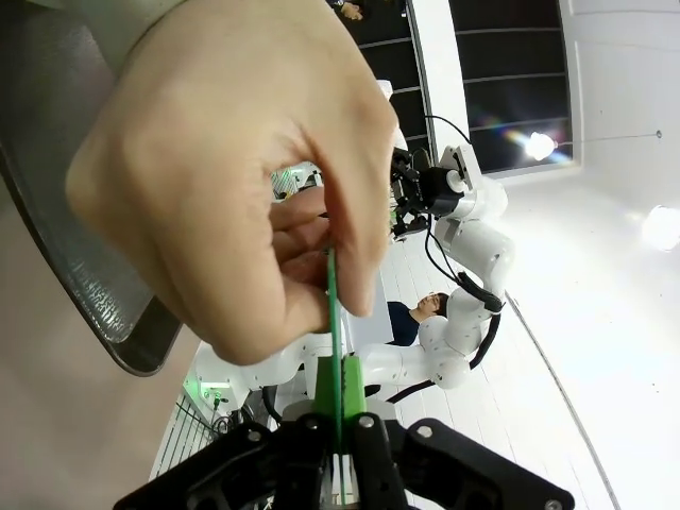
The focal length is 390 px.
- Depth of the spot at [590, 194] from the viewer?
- 483 centimeters
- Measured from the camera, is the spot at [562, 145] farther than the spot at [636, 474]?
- yes
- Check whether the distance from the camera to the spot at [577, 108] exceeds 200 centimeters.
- yes
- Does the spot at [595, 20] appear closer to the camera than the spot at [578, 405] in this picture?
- no
